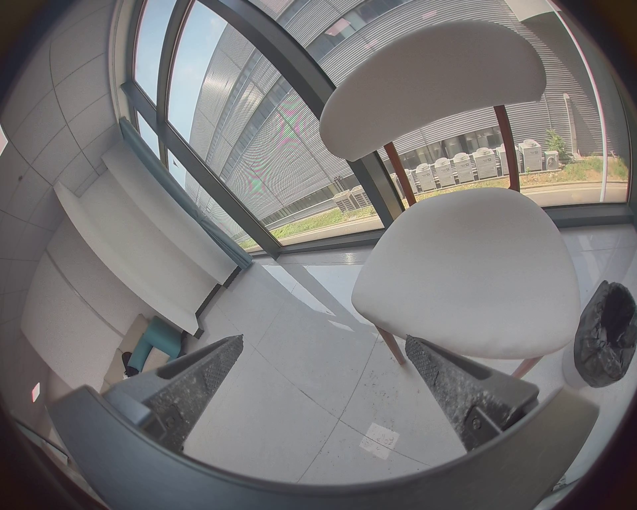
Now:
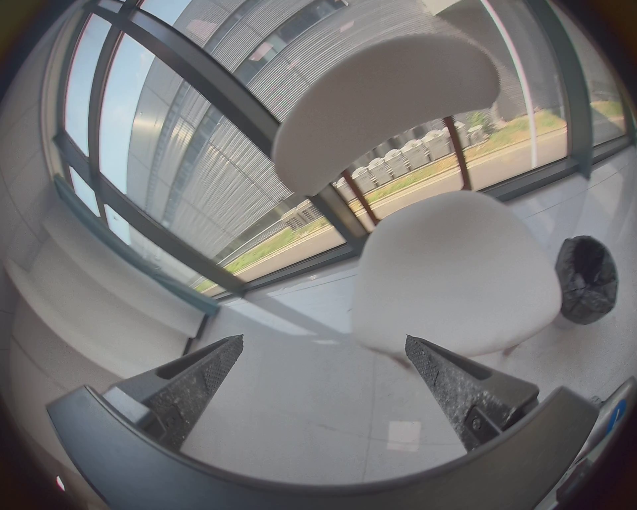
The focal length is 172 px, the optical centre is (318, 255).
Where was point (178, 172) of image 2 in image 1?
[244, 133]
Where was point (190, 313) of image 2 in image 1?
[225, 263]
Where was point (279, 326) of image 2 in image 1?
[301, 295]
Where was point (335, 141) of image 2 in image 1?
[381, 118]
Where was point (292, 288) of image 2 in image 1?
[323, 264]
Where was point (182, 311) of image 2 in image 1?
[220, 261]
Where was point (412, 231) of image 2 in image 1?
[442, 221]
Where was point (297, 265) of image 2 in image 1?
[334, 244]
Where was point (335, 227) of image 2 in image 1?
[377, 211]
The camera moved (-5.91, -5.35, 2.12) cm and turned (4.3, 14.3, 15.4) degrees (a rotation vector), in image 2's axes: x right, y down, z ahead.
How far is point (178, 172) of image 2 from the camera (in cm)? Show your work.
Same point in image 1: (244, 133)
Lens distortion: too large to triangulate
Depth ≈ 85.1 cm
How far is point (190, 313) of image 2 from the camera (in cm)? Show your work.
Same point in image 1: (225, 263)
Lens distortion: too large to triangulate
Depth ≈ 197.4 cm
